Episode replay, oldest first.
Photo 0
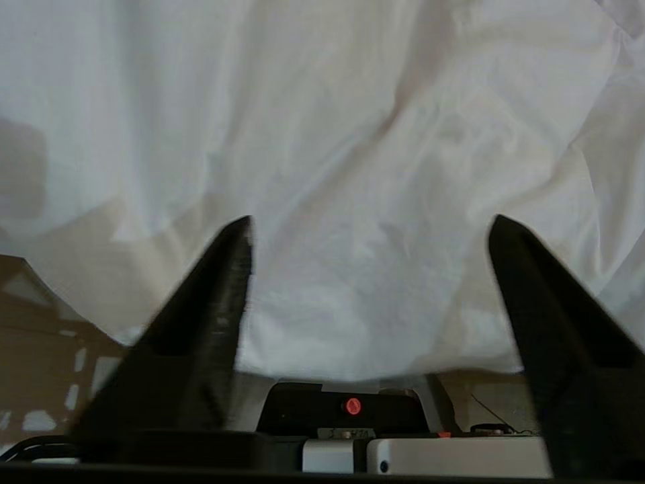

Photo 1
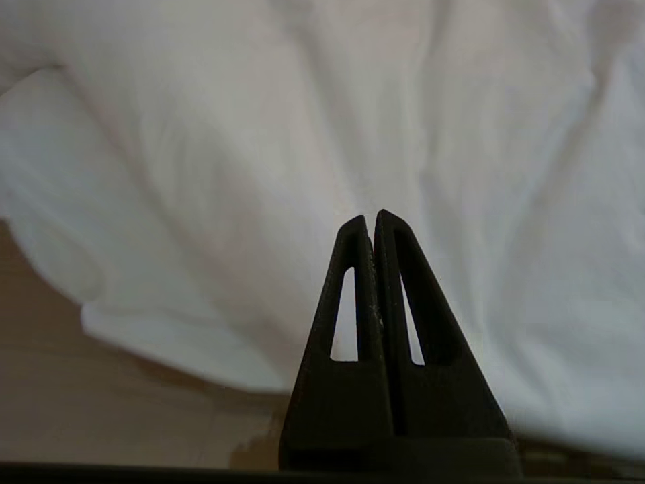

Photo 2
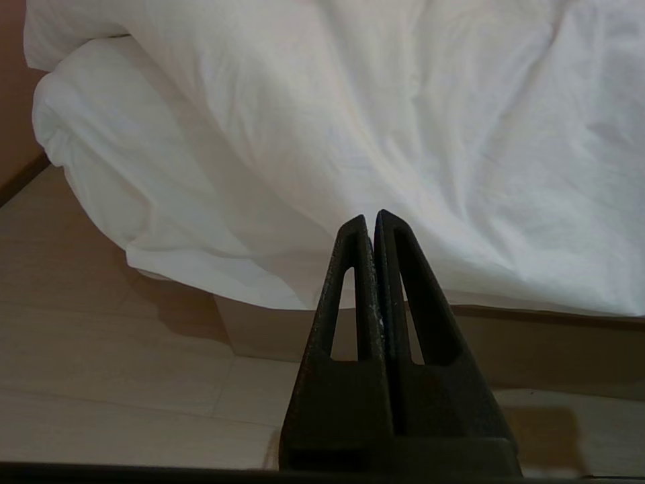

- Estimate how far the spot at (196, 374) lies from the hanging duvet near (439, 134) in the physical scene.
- Roughly 27 inches in a straight line.
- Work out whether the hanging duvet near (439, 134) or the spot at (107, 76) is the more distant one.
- The spot at (107, 76) is more distant.
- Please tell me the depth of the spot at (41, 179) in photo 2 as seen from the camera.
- Roughly 53 inches from the viewpoint.
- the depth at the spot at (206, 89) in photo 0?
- 11 inches.
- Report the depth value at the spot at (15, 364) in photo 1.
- Close to 35 inches.
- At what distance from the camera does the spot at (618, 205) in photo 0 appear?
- I'd say 18 inches.
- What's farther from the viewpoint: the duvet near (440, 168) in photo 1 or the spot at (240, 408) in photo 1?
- The spot at (240, 408) in photo 1 is further.
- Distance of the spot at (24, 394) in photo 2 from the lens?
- The camera is 34 inches from the spot at (24, 394) in photo 2.
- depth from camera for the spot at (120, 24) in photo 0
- The camera is 10 inches from the spot at (120, 24) in photo 0.
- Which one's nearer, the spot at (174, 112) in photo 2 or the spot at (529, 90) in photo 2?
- It looks like the spot at (529, 90) in photo 2 is nearer.
